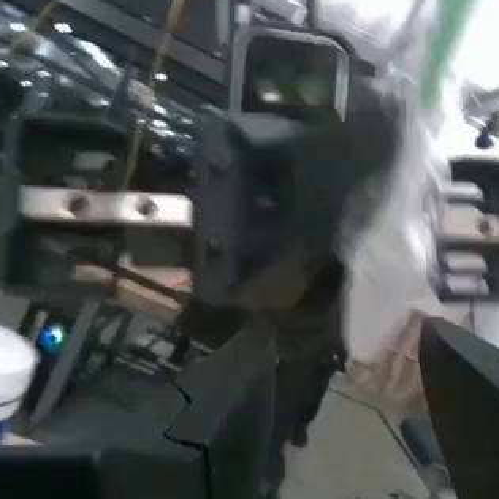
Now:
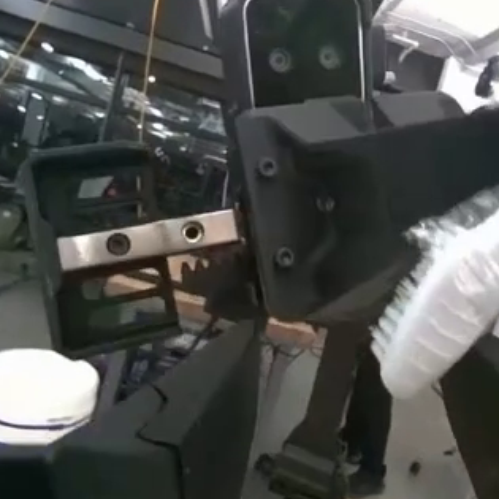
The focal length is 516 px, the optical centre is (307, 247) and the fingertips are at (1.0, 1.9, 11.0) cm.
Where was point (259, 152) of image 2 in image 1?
[215, 147]
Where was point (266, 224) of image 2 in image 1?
[207, 212]
